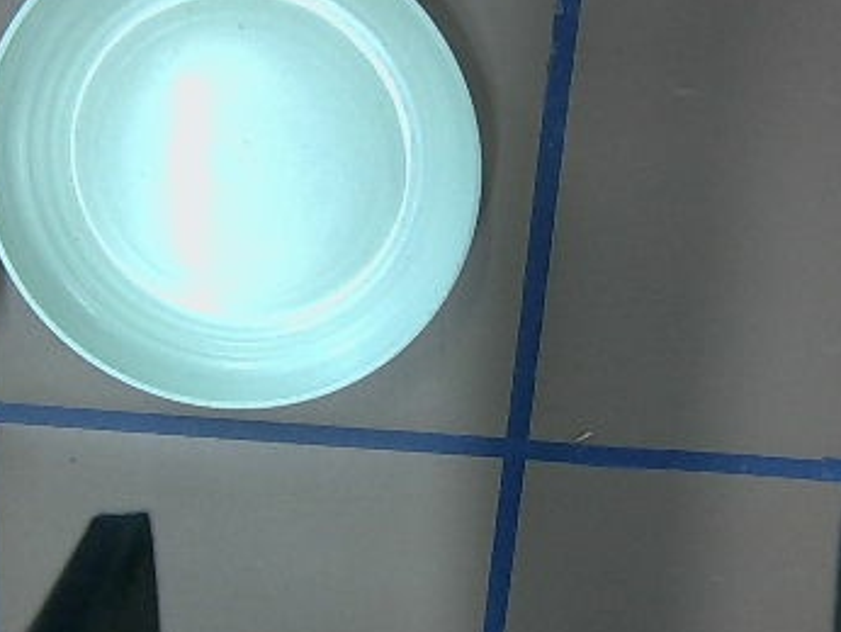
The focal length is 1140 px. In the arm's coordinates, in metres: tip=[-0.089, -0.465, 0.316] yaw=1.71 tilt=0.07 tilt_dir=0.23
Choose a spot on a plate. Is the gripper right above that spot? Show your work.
Plate: pixel (229, 139)
Spot straight below the gripper: (453, 145)
Error right in the image: about -0.091 m
Error up in the image: about 0.003 m
Image right, in the arm's axes = (cos(yaw), sin(yaw)) = (cos(1.71), sin(1.71)) = (-0.139, 0.990)
Image up, in the arm's axes = (-sin(yaw), cos(yaw)) = (-0.990, -0.139)
Move = error right * image right + error up * image up = -0.091 * (-0.139, 0.990) + 0.003 * (-0.990, -0.139) = (0.010, -0.091) m
Target = tip + move = (-0.089, -0.465) + (0.010, -0.091) = (-0.079, -0.556) m
Length of the move = sqrt(0.010^2 + (-0.091)^2) = 0.092 m
Lined up (within 0.02 m)? 0.092 >= 0.02, so no
